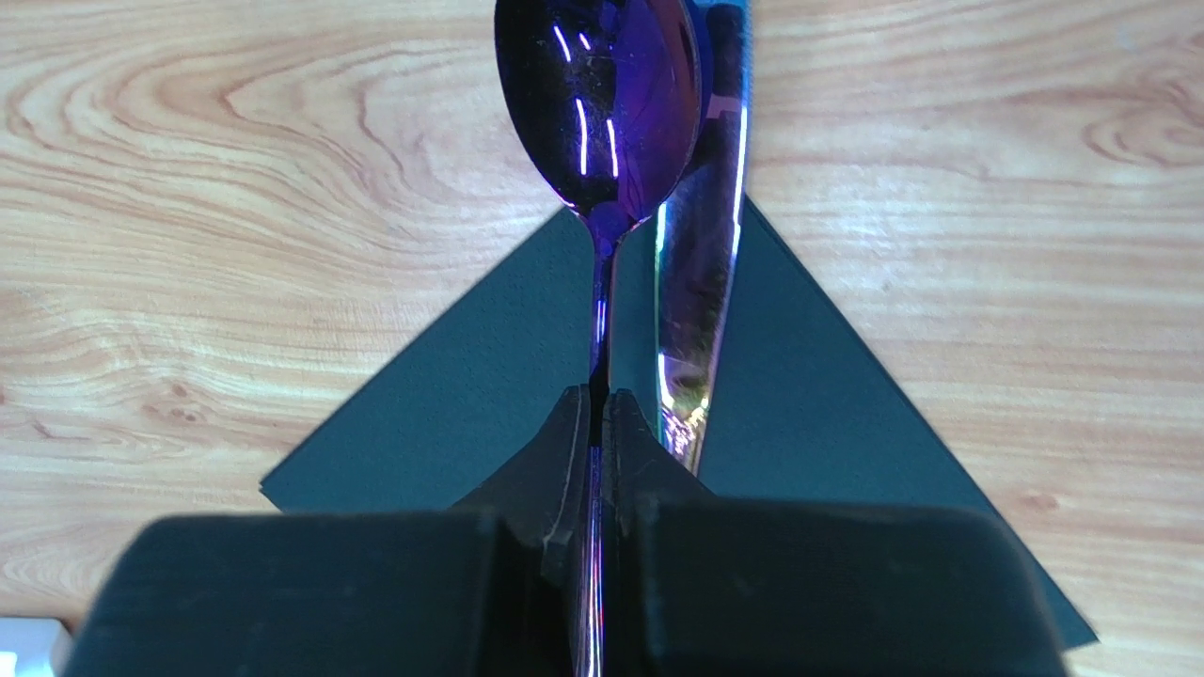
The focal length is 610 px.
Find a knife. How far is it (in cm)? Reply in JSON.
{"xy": [700, 210], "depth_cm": 14.8}
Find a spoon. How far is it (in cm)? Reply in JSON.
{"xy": [599, 73], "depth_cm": 10.4}
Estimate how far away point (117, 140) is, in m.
0.176
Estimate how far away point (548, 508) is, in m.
0.081
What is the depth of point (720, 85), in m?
0.135
